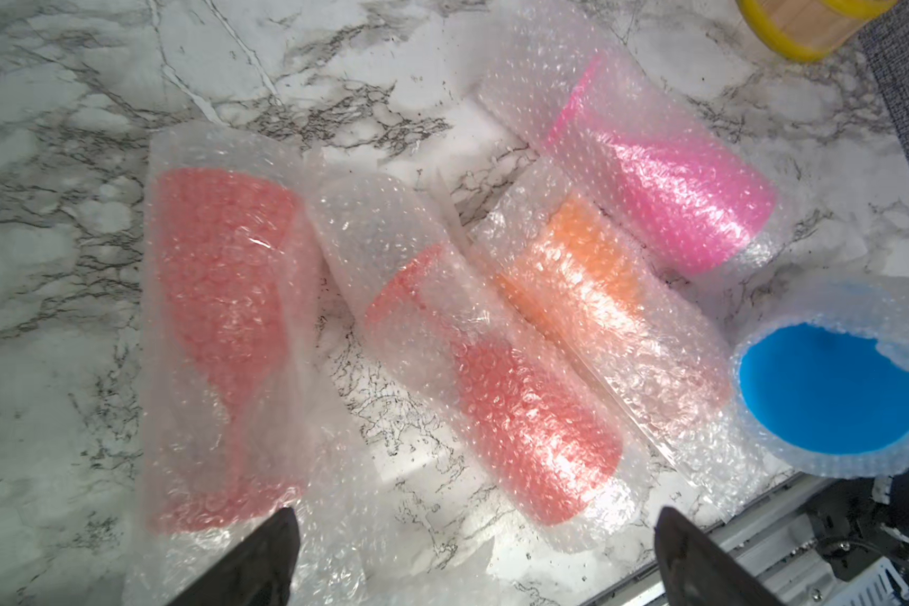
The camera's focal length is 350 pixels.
The bubble wrap at pixel <451, 340>: how wide?
0.076 m.
Estimate the camera's range to the bubble wrap at pixel <451, 340>.
0.210 m.
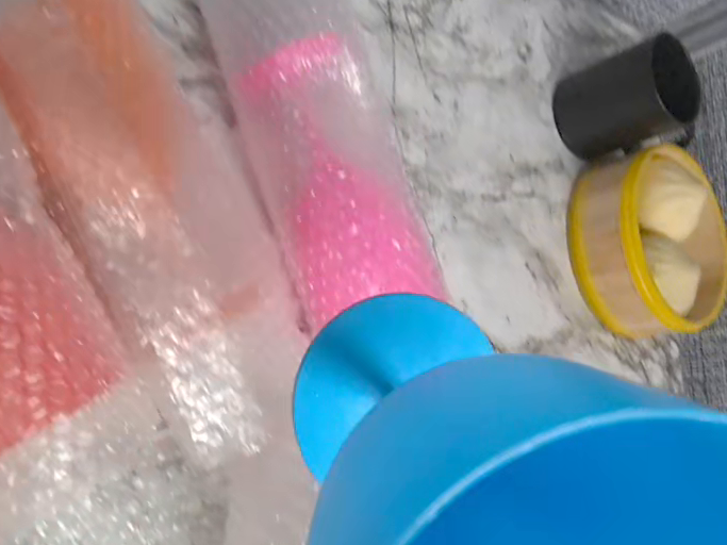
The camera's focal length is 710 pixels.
The black mug at pixel <627, 101>: how wide?
0.076 m.
Estimate the camera's range to the bubble wrap at pixel <286, 35>.
0.410 m.
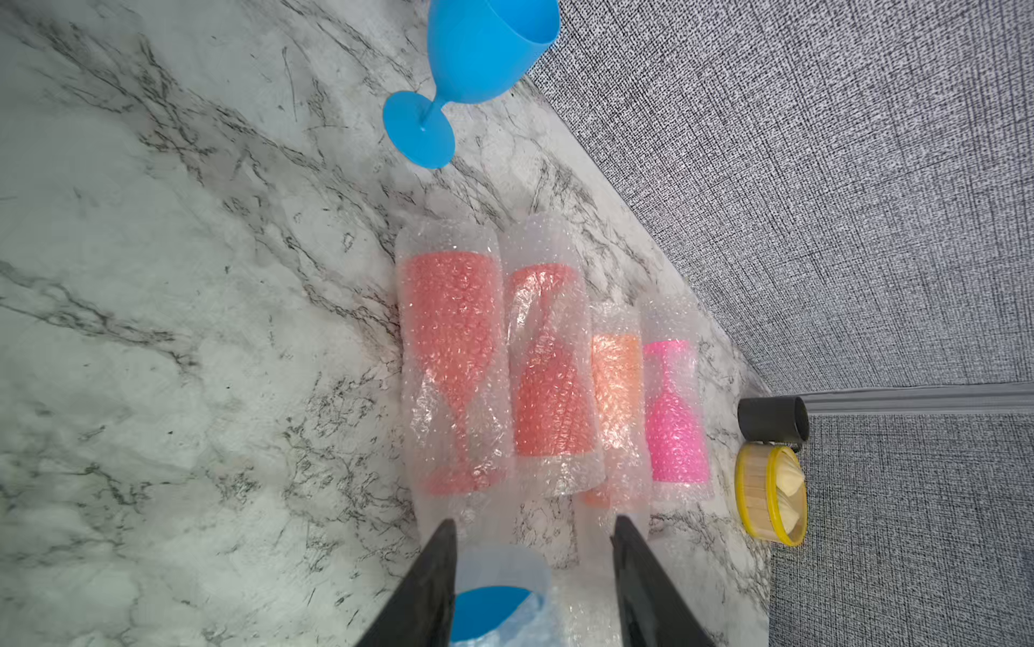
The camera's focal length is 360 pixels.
Estimate the camera's range to the bubble wrap at pixel <458, 441>.
0.266 m.
